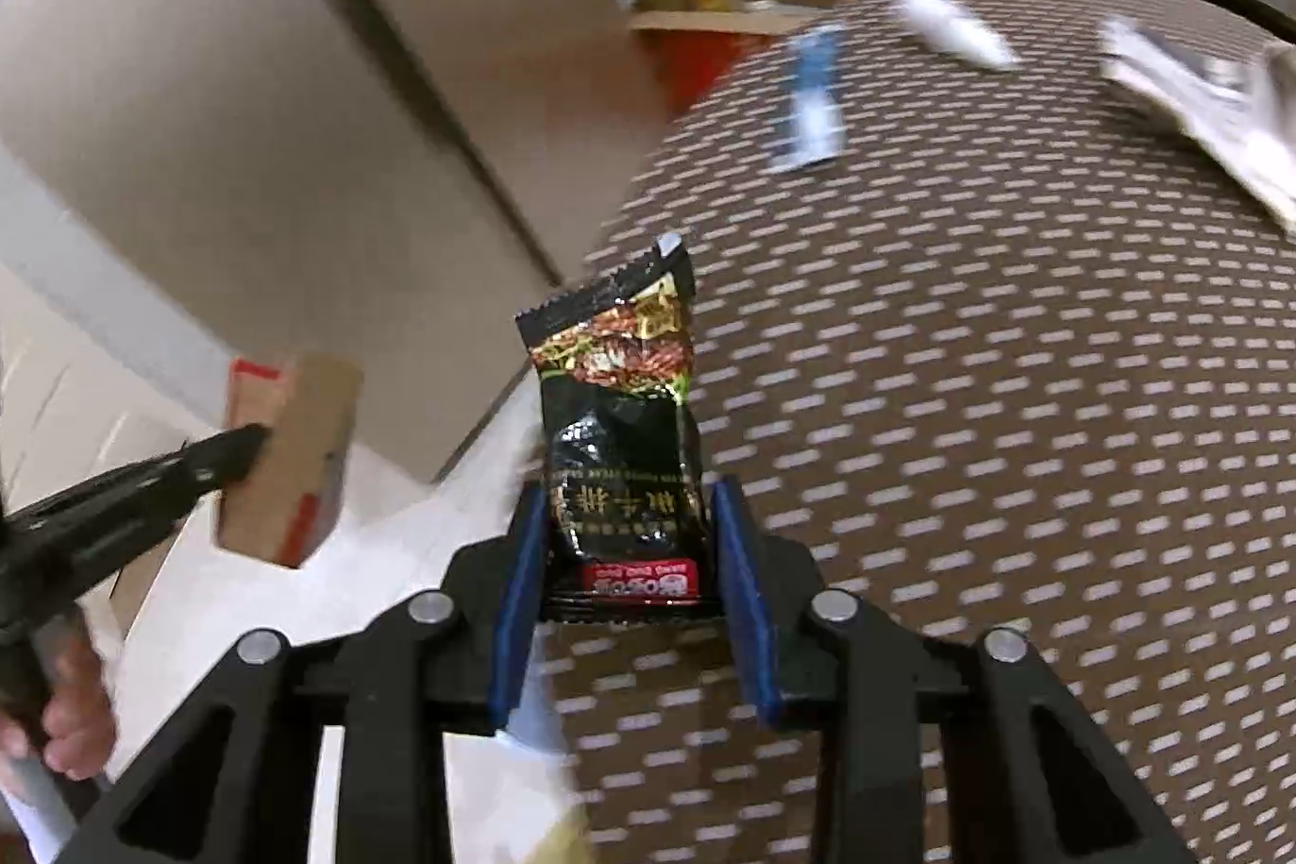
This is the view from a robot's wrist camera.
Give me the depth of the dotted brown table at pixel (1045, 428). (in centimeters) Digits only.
12.4
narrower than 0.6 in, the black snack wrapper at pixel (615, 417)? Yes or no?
No
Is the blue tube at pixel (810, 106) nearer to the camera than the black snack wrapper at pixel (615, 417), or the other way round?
black snack wrapper
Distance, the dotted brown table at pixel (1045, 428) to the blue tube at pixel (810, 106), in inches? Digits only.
5.8
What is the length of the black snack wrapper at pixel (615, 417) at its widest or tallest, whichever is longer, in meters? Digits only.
0.076
